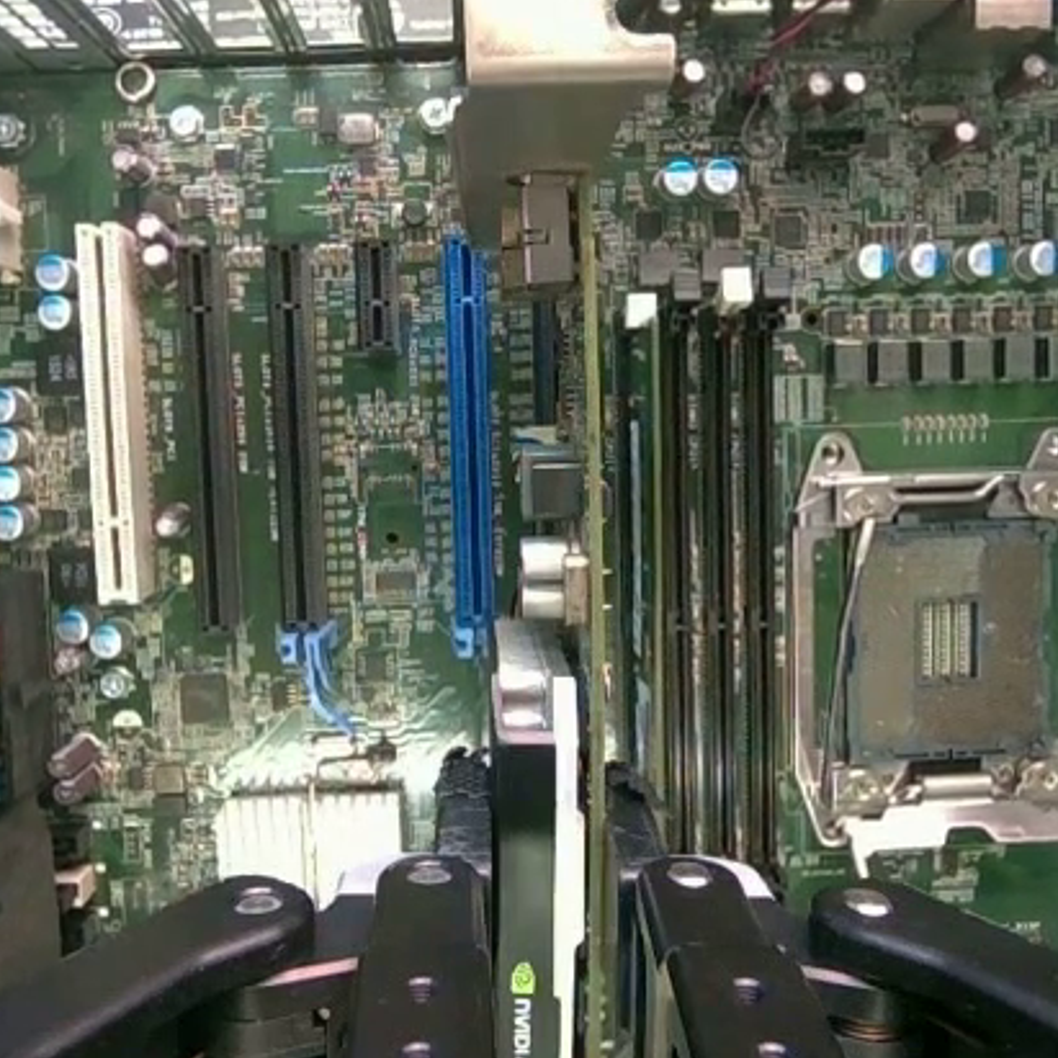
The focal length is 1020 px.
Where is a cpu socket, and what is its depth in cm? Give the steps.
Location: (946, 683)
Edges: (944, 472), (952, 830)
Size in pixels = √((952 - 944)² + (830 - 472)²) = 358 px
Actual size ≈ 8.7 cm
Depth = focal length × actual size / size in pixels = 1020 × 8.7 / 358 = 24.8 cm
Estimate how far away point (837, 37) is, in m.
0.23
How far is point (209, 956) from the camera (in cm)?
8.9
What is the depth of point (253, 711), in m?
0.25
